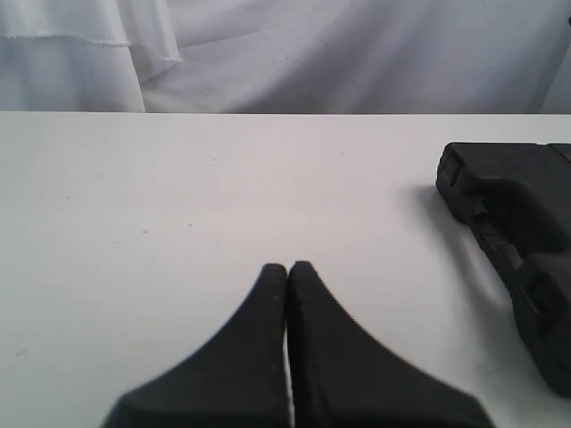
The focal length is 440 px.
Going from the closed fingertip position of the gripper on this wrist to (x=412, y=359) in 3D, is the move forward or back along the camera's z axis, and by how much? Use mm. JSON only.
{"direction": "forward", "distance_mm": 189}

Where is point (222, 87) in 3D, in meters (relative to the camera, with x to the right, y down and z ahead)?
(-0.122, -0.212, 0.875)

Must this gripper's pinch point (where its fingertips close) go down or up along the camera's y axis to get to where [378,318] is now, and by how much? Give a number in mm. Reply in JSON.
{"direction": "down", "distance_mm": 64}

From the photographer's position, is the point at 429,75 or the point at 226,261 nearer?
the point at 226,261

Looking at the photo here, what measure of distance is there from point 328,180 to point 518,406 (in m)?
0.290

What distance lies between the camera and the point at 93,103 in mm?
831

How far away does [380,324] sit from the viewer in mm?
335

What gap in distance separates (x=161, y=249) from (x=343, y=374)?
36.3 centimetres

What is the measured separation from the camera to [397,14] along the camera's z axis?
796 millimetres

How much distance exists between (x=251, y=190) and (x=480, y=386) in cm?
29.0

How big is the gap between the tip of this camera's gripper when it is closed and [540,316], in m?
0.247

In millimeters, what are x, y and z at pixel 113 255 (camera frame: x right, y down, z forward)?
(-153, 55, 398)

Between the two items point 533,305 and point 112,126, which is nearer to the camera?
point 533,305

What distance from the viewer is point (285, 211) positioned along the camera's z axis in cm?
45.6

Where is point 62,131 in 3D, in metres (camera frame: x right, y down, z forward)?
(-0.306, -0.087, 0.613)

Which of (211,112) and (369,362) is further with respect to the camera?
(211,112)

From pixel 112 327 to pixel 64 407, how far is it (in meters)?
0.063

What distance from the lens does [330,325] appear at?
8.3 centimetres

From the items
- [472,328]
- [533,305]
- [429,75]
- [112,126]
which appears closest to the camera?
[533,305]

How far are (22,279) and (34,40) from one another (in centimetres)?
55.1

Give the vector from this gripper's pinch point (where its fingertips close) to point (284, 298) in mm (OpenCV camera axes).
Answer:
(-2, -9, -24)

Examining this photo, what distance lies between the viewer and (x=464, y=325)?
334mm

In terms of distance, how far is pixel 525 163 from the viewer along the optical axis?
434 millimetres

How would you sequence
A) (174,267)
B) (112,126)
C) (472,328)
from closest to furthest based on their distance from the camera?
1. (472,328)
2. (174,267)
3. (112,126)

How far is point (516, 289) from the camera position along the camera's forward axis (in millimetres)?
324

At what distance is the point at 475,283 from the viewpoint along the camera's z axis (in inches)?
14.62

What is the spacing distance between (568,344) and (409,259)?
0.147 m
